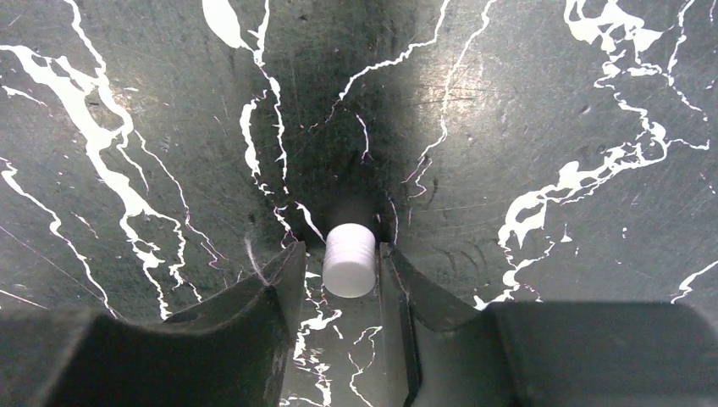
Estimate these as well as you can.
The gap from the gripper tips to the small white cylinder is around 1.7 cm.
